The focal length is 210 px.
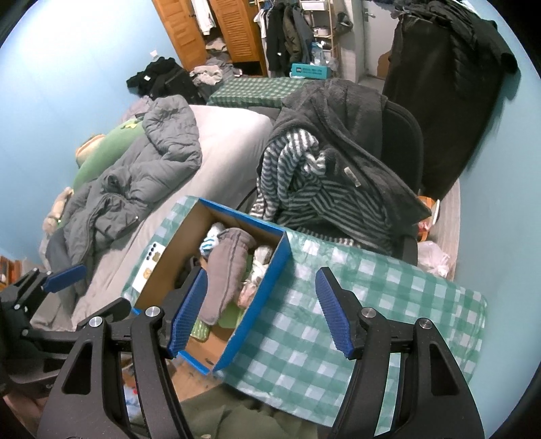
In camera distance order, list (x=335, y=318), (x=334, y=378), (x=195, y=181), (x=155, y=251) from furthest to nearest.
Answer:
(x=195, y=181)
(x=155, y=251)
(x=334, y=378)
(x=335, y=318)

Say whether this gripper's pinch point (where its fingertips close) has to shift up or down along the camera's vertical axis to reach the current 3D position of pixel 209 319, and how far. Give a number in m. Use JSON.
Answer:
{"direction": "down", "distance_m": 0.163}

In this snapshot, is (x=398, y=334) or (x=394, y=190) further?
(x=394, y=190)

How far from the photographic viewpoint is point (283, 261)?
1.445 ft

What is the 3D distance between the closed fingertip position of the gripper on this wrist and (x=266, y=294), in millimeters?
312

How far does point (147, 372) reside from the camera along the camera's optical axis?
0.05 meters

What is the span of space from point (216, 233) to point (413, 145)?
1.762 ft

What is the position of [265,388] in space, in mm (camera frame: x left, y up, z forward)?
(-8, -358, 332)

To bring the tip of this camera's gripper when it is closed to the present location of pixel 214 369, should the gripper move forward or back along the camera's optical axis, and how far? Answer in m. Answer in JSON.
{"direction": "forward", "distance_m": 0.160}

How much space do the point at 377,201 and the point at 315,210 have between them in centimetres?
20.8

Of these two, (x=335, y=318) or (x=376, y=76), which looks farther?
(x=376, y=76)

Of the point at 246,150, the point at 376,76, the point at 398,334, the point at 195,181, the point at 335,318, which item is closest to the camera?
the point at 398,334

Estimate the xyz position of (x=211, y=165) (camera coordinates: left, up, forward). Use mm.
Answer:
(263, 277, 1051)

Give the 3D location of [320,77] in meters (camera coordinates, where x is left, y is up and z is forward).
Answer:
(-0.541, 1.317, 1.572)

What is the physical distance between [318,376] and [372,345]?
383 mm

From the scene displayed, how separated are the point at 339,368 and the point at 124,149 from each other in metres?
1.60

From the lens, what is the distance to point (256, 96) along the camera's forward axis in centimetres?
149.1

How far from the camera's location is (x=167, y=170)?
3.079ft

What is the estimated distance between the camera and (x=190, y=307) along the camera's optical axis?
0.10 m

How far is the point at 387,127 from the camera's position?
42.2cm

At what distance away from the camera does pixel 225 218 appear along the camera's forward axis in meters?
0.49

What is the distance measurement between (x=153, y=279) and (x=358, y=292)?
0.45 m

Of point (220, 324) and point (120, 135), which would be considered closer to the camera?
point (220, 324)

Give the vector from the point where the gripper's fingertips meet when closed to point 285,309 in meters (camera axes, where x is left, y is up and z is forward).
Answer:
(-0.048, -0.158, 0.285)

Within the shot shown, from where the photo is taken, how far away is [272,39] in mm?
1476

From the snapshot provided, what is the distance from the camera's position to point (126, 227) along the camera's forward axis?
912 mm

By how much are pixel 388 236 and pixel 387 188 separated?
21.4cm
